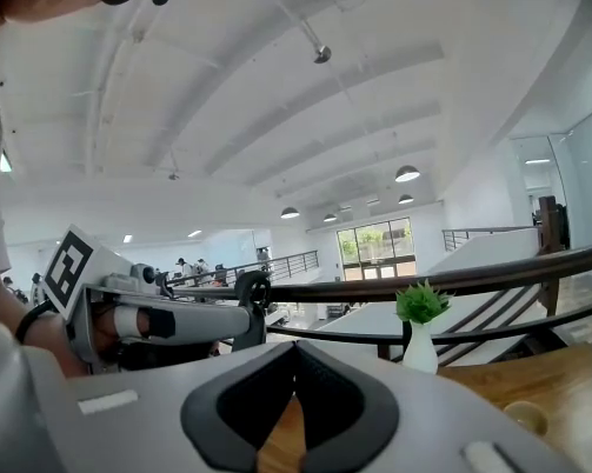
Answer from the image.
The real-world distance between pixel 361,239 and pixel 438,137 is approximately 3.80 metres.
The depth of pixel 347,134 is 3.83 metres.
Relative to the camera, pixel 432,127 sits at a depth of 3.38 metres.
